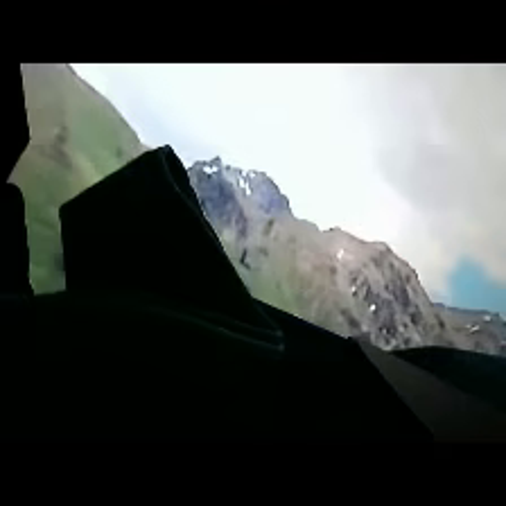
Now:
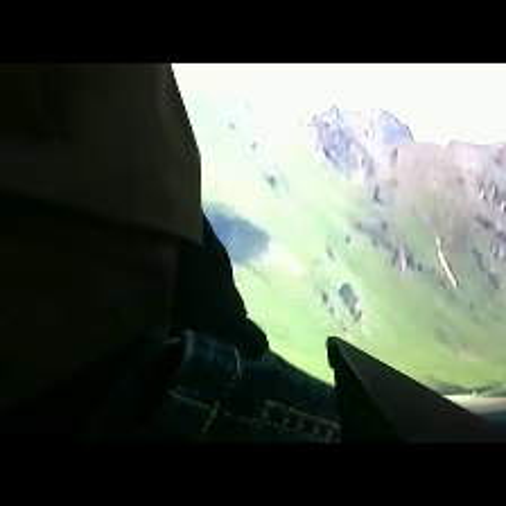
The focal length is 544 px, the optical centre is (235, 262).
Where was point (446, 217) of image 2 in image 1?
[309, 301]
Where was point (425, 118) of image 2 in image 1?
[310, 199]
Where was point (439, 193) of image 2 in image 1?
[308, 275]
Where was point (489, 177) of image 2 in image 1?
[363, 275]
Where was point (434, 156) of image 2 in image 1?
[311, 238]
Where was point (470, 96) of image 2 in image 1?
[361, 191]
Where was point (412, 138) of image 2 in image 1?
[290, 212]
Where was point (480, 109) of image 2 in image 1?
[368, 206]
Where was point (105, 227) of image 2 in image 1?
out of view
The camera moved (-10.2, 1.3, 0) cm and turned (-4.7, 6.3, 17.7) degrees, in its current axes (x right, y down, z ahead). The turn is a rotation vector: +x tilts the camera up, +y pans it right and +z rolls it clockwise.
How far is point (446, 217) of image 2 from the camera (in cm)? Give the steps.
Match in image 1: (309, 301)
Lens distortion: small
With the camera's turn undone = (309, 301) rotated by (4.7, -6.3, -17.7) degrees = (251, 242)
Shift in x = 251 − 446 = -195 px
Pixels from centre = 251 − 235 = 16 px
Depth = (focal length × move right − pixels from centre × move ahead) / shift = (544 × (-10.2) − 16 × 0) / (-195) = (-5548.8 − 0) / (-195) = -5548.8 / (-195) = 28.5 cm
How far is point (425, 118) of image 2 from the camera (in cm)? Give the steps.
Match in image 1: (310, 199)
Lens distortion: small
With the camera's turn undone = (310, 199) rotated by (4.7, -6.3, -17.7) degrees = (222, 144)
Shift in x = 222 − 425 = -203 px
Pixels from centre = 222 − 235 = -13 px
Depth = (focal length × move right − pixels from centre × move ahead) / shift = (544 × (-10.2) − (-13) × 0) / (-203) = (-5548.8 − 0) / (-203) = -5548.8 / (-203) = 27.3 cm
